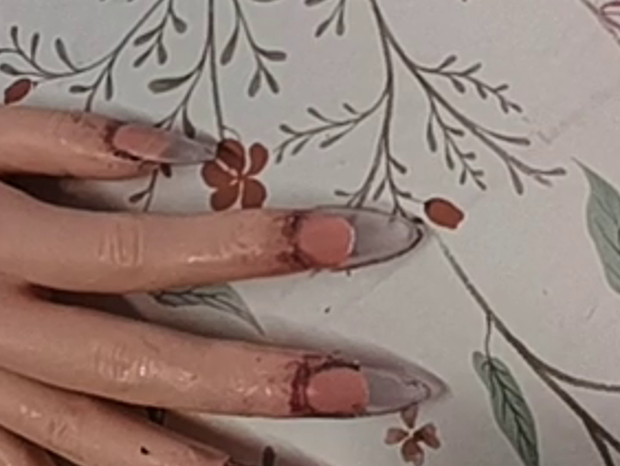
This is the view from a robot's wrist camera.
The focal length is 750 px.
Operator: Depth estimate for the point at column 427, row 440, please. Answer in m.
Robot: ~0.143 m.
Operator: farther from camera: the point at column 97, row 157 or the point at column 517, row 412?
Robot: The point at column 97, row 157.
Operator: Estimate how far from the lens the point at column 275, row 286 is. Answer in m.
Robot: ~0.160 m.
